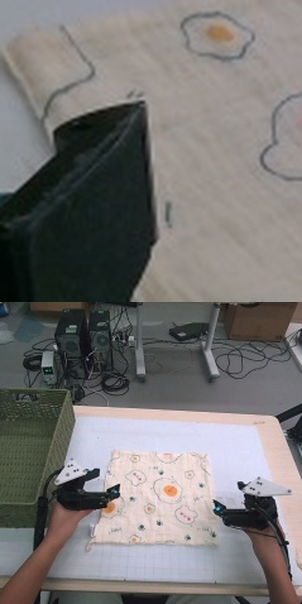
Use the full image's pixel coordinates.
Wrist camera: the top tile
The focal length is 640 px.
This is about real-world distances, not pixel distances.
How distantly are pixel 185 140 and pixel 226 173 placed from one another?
0.02 metres

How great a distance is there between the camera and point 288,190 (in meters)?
0.19

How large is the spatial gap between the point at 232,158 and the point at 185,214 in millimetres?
27

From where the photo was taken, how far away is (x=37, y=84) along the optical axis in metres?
0.23

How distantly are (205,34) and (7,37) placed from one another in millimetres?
70

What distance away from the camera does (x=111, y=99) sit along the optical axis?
22.4 cm

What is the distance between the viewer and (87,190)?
3.26 inches

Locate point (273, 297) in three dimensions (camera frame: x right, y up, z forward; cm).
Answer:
(3.2, -3.8, 16.8)

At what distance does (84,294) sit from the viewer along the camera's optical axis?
82 millimetres

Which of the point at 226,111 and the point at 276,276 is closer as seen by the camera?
the point at 276,276

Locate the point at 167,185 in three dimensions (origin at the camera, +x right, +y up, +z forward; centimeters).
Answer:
(0.6, -1.0, 19.6)

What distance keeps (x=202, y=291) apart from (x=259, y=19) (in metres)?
0.13

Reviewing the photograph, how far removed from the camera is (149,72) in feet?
0.77

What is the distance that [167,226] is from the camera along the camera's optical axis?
0.19 m

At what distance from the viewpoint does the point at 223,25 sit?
0.26 meters

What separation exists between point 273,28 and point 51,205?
19.7cm

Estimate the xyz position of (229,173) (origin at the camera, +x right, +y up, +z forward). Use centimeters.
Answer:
(2.4, -0.7, 19.9)

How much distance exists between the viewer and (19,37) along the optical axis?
24.8cm
